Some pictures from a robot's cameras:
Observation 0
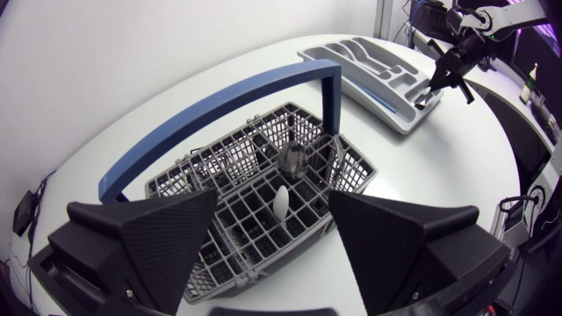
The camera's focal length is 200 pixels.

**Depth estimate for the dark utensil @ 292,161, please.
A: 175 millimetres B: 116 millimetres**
A

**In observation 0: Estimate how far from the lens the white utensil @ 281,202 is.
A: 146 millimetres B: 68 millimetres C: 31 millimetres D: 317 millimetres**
A

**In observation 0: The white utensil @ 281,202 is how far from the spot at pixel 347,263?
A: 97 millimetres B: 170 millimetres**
B

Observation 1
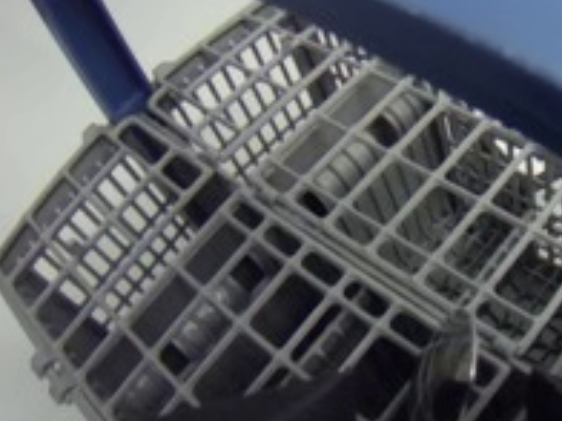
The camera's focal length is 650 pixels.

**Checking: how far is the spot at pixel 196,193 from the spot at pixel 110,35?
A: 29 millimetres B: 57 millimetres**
B

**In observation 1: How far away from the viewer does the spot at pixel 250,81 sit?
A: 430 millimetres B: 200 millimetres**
B

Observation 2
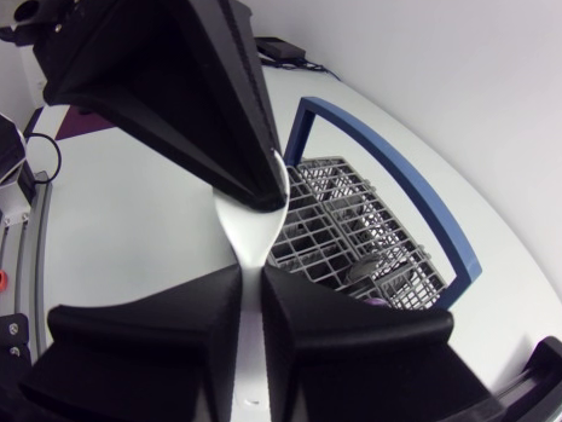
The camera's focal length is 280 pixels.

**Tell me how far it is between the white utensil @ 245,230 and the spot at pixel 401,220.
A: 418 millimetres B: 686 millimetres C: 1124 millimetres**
A

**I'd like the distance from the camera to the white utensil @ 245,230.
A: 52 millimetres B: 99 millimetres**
B

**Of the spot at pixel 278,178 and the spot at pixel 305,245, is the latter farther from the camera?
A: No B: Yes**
B

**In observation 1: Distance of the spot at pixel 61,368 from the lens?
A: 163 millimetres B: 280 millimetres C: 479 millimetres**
A

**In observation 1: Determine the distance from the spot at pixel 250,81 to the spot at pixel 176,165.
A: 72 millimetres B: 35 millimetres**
B

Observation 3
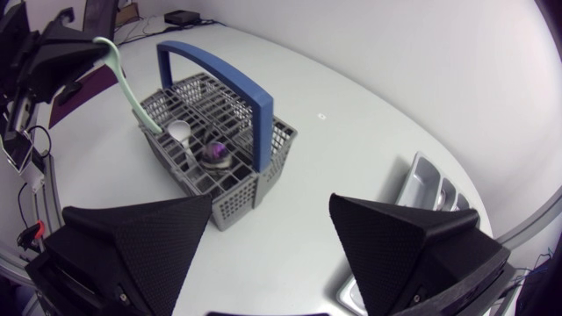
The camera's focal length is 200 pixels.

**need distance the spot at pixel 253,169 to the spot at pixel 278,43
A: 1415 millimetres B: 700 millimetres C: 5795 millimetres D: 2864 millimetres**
B

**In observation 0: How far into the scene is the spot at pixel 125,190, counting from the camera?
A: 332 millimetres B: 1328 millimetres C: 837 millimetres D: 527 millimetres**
A

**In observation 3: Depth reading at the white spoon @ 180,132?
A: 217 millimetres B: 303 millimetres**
A

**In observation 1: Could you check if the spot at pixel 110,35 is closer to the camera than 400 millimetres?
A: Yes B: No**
A

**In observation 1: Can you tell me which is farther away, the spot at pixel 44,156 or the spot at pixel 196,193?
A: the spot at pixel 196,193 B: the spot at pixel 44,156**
B

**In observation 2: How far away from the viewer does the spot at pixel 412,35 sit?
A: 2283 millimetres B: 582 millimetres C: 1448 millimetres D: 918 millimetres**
B

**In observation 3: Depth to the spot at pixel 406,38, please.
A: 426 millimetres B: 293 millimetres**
A

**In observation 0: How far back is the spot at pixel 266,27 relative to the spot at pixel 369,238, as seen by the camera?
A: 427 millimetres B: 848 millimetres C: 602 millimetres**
C

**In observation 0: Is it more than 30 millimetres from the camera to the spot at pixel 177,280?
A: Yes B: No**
A

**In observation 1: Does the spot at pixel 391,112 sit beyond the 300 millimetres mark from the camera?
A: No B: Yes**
A

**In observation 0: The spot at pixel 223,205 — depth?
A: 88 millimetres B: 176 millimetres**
B

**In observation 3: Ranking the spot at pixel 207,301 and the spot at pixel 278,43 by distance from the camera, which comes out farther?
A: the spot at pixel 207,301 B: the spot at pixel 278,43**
B

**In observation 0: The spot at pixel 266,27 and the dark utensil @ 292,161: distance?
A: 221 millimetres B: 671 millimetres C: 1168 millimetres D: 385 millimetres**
B

